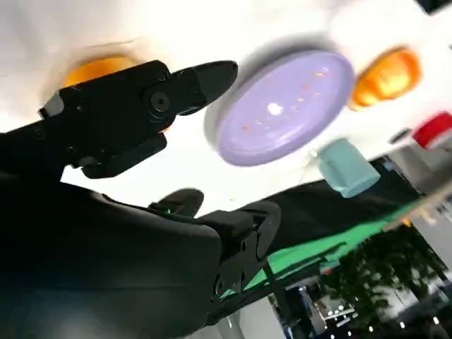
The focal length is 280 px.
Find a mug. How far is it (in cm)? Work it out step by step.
Position in the image: (346, 169)
Opposite edges: (328, 184), (361, 154)
Span in the image = sqrt((361 - 328)^2 + (184 - 154)^2) = 45 px
Physical span ≈ 8.5 cm
Distance from the camera = focal length * physical span / span in the image = 280 * 8.5 / 45 = 52.9 cm
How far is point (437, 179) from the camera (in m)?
1.867
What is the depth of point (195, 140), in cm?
35.2
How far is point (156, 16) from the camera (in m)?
0.213
